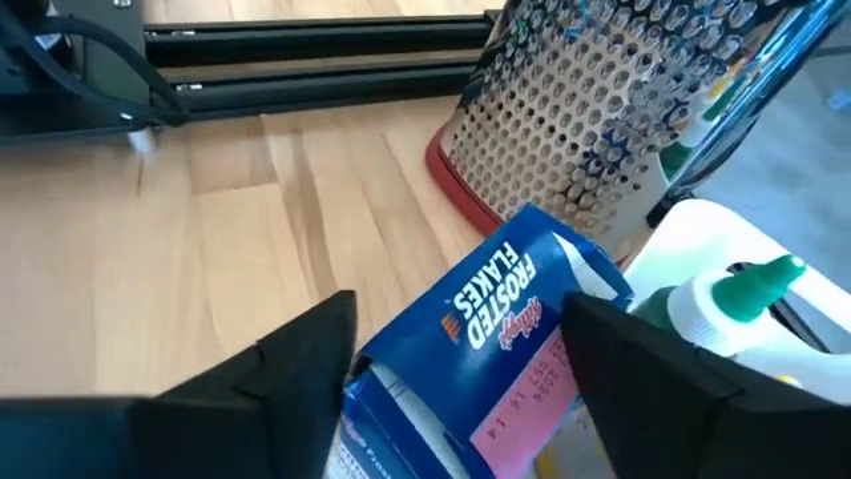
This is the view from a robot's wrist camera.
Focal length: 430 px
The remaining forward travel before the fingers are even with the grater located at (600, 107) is 4.3 inches.
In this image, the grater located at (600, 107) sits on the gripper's right.
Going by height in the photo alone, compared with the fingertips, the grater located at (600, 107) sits higher.
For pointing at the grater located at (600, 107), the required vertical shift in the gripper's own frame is up.
